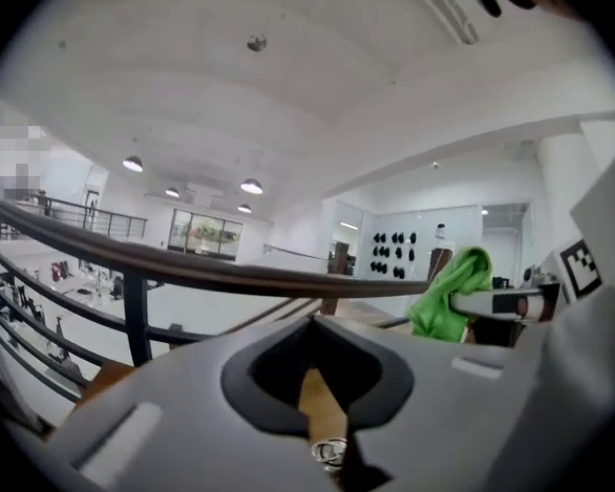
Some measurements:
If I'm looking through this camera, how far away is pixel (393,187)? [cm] 342.5 centimeters
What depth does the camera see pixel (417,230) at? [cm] 301.3 centimeters
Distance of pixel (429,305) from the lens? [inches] 5.6 inches
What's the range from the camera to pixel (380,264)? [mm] 3627 millimeters
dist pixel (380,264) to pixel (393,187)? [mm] 1928 millimeters
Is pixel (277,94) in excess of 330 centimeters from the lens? No
